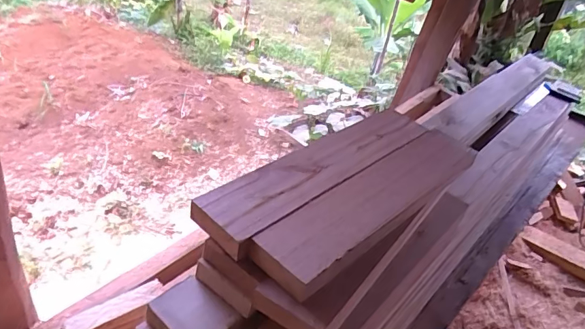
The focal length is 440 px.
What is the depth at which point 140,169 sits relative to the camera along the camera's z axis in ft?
8.655

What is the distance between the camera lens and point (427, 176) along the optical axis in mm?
581

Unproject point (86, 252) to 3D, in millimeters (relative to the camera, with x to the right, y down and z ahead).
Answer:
(-1029, 439, 2226)

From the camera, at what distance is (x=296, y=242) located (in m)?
0.454

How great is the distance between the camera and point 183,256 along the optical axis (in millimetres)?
834

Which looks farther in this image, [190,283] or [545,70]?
[545,70]

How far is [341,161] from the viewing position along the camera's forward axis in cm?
58.6

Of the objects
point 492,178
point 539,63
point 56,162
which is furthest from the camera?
point 56,162

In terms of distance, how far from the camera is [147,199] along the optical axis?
8.406 feet

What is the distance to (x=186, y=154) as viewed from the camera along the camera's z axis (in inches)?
112.95

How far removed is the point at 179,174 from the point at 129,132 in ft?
1.266

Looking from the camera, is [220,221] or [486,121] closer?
[220,221]

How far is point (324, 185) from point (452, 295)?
1.563 feet

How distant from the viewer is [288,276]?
0.427 m

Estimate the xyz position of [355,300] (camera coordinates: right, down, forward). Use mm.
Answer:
(72, 156, 503)

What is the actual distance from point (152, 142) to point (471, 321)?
2.056 metres

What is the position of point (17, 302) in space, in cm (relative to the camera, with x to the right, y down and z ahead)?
(-39.2, 19.7, 63.8)

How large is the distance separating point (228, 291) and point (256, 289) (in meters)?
0.050

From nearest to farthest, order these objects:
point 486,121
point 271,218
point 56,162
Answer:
point 271,218 → point 486,121 → point 56,162

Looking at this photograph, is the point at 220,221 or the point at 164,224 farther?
the point at 164,224

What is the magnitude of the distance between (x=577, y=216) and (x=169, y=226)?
2.097 meters

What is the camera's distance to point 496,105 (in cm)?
104.5
